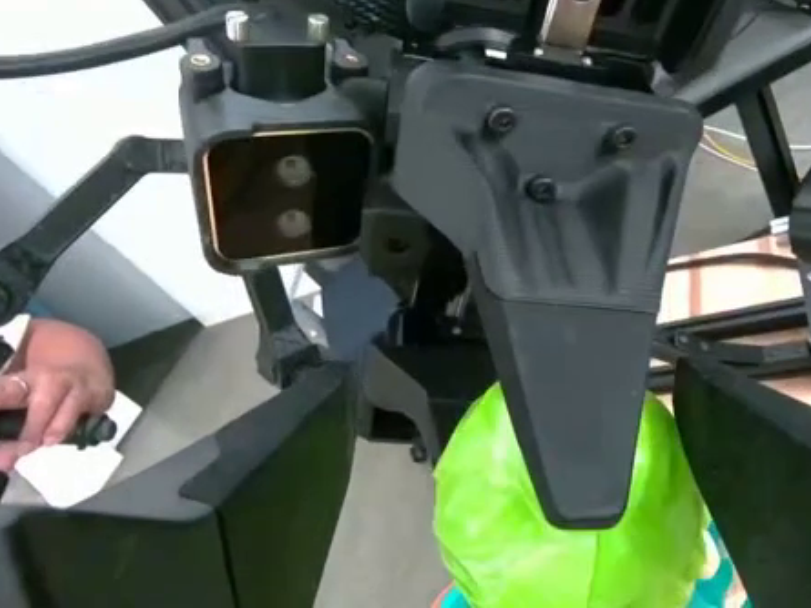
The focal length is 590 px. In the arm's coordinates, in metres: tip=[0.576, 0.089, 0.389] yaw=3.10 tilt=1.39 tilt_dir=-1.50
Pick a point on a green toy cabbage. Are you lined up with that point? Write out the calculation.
Green toy cabbage: pixel (522, 563)
Going straight down, the gripper lands at: (522, 381)
Offset right in the picture ≈ -0.009 m
Offset up in the picture ≈ -0.026 m
Picture right, in the arm's axes = (cos(yaw), sin(yaw)) = (cos(3.10), sin(3.10)) = (-0.999, 0.042)
Picture up, in the arm's axes = (-sin(yaw), cos(yaw)) = (-0.042, -0.999)
Move = offset right · picture right + offset up · picture up = -0.009 · (-0.999, 0.042) + (-0.026) · (-0.042, -0.999) = (0.010, 0.026) m
Goal = tip + move = (0.576, 0.089) + (0.010, 0.026) = (0.586, 0.115) m
Distance to move = √(0.010² + 0.026²) = 0.028 m
Lined up (within 0.02 m)? 0.028 ≥ 0.02, so no
